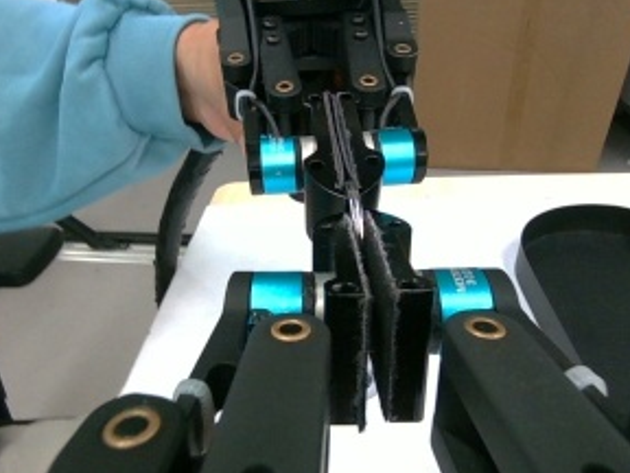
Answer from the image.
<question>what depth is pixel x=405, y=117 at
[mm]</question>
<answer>The camera is 157 mm from pixel x=405, y=117.</answer>
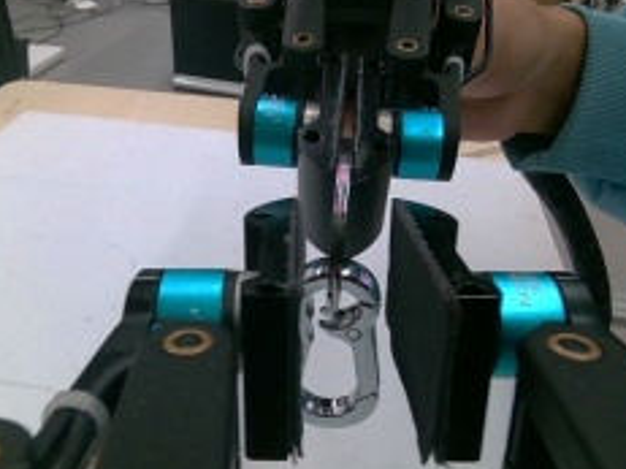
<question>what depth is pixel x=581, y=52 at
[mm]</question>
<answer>The camera is 240 mm from pixel x=581, y=52.</answer>
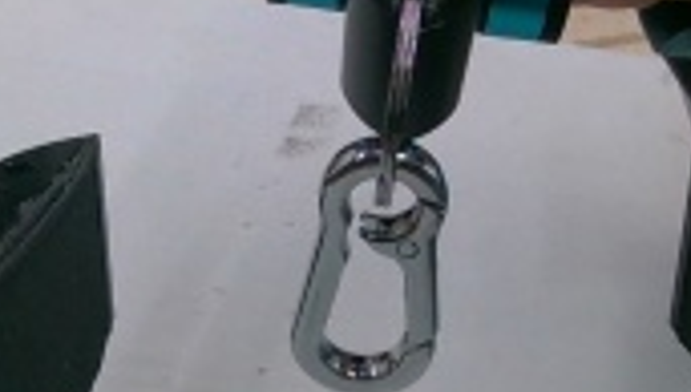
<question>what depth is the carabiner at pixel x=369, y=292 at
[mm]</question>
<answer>The camera is 372 mm from the carabiner at pixel x=369, y=292.</answer>
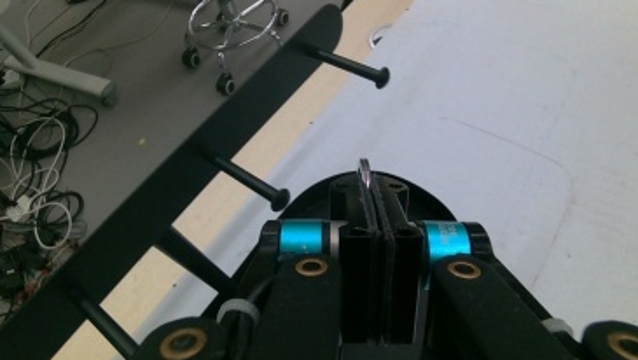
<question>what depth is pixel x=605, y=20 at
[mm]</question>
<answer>The camera is 412 mm from pixel x=605, y=20.</answer>
